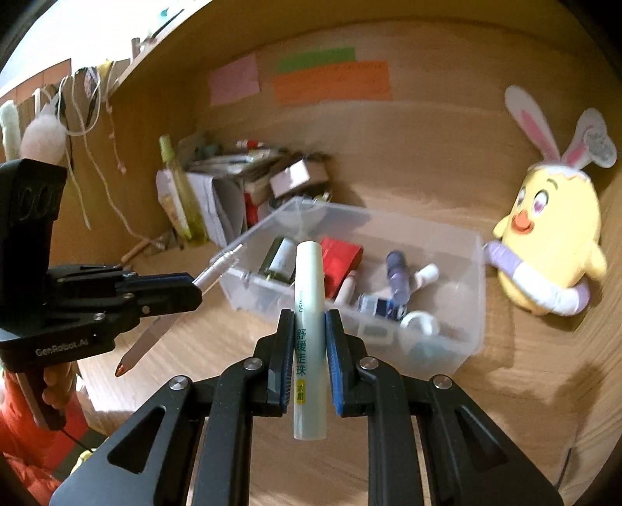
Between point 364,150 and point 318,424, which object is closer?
point 318,424

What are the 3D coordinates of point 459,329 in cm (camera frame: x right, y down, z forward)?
(16.5, 7.7, 21.3)

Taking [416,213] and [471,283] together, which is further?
[416,213]

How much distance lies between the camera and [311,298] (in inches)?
4.80

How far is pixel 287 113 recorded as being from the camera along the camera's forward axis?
1.229 feet

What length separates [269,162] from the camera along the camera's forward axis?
368mm

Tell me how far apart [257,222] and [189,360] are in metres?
0.257

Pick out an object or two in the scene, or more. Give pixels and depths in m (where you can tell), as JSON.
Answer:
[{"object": "pale green tube", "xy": [308, 331], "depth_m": 0.112}, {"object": "dark purple bottle", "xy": [397, 273], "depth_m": 0.247}, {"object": "red box", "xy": [342, 257], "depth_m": 0.298}, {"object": "pen", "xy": [218, 267], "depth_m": 0.155}, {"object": "clear plastic bin", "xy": [472, 311]}]

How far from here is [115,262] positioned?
0.407 meters

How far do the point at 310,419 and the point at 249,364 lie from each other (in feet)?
0.152

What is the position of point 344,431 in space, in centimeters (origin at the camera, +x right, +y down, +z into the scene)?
(3.1, 14.1, 15.7)

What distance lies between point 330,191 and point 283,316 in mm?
328

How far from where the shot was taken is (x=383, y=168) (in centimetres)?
35.1

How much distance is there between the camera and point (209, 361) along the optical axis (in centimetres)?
22.8

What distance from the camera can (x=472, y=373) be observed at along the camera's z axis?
0.556 ft

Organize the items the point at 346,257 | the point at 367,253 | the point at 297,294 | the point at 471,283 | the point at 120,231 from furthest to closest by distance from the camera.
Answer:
the point at 120,231, the point at 367,253, the point at 346,257, the point at 471,283, the point at 297,294

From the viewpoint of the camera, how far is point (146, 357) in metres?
0.231

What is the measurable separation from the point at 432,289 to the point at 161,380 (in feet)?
1.105
